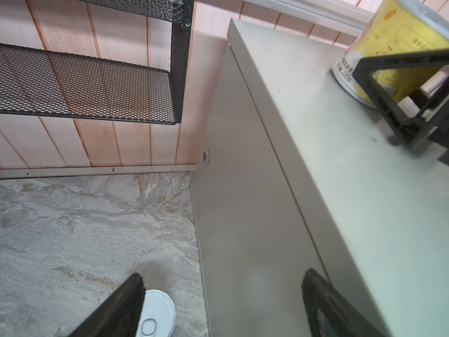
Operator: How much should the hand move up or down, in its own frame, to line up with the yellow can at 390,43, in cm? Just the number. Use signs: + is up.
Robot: 10.7
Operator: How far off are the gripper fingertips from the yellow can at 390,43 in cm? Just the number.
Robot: 21.1
